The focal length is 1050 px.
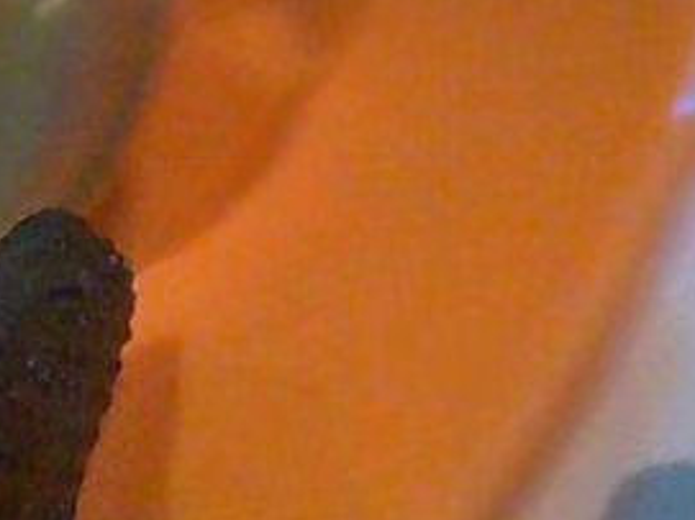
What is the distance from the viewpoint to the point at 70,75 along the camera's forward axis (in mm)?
132

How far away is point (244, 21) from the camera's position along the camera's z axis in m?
0.14

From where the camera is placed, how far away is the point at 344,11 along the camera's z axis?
0.449 ft

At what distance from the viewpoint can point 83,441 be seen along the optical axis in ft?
0.30

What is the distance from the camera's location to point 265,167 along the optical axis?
0.14 metres

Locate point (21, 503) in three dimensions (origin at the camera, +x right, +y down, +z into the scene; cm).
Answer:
(-2.4, 1.8, 7.7)

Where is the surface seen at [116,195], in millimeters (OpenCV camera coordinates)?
(-31, -9, 139)

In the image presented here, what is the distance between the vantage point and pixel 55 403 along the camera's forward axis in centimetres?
8.5

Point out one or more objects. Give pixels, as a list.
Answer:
- spoon (19, 44)

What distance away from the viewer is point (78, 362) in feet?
0.29

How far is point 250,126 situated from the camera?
0.14m
